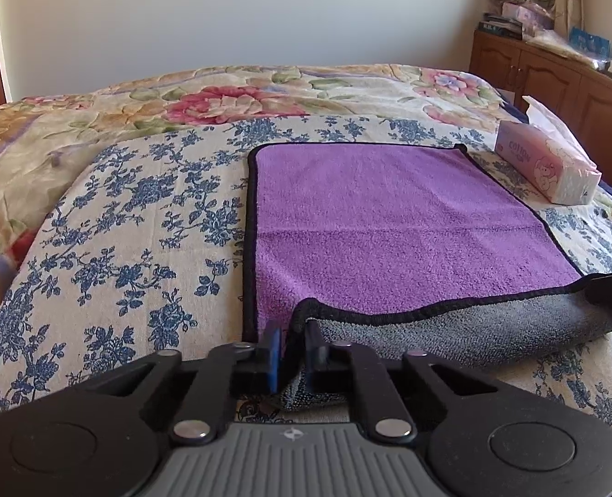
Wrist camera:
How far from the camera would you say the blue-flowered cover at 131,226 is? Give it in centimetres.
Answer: About 25.6 centimetres
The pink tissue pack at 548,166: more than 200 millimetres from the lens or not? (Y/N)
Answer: Y
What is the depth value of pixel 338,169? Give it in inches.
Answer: About 13.5 inches
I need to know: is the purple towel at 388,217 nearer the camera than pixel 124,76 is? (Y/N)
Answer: Y
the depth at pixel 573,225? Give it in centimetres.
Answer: About 30.4 centimetres
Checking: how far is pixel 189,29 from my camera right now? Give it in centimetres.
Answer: About 122.9 centimetres
